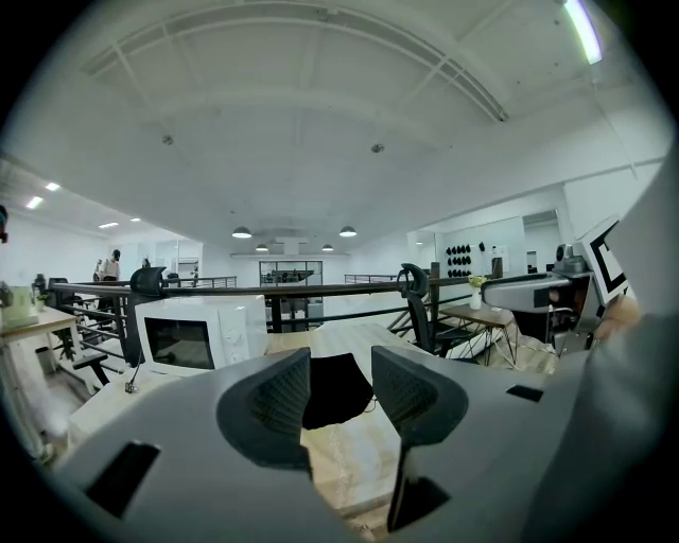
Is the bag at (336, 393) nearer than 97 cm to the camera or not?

Yep

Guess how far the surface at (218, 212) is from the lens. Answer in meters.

About 3.899 m from the camera.

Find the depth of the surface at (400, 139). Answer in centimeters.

The surface at (400, 139) sits about 238.4 cm away.

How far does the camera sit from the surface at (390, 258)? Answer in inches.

The depth is 200.8 in.

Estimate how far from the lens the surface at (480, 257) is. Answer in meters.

Its depth is about 3.658 m.

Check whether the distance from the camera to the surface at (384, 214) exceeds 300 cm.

Yep

